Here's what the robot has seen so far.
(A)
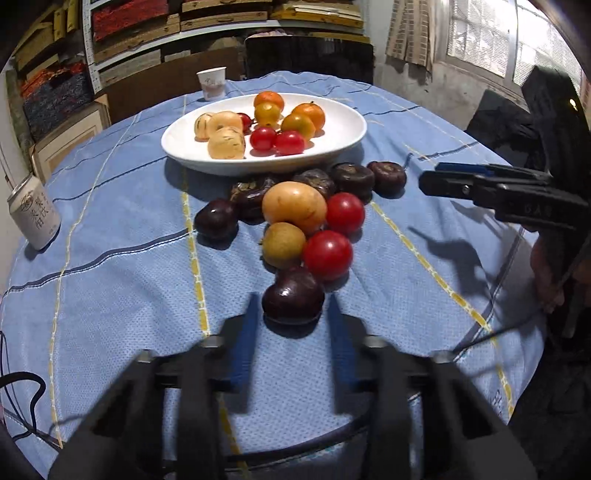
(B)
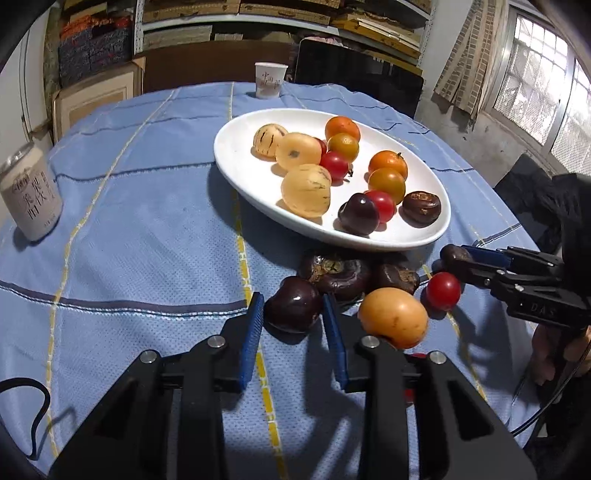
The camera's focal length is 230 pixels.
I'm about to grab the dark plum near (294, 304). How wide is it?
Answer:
2.7 cm.
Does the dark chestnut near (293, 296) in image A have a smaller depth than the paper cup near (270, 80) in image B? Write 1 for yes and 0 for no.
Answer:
1
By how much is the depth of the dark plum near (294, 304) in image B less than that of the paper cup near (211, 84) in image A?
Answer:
31.0 cm.
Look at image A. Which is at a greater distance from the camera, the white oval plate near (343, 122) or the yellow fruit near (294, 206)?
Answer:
The white oval plate.
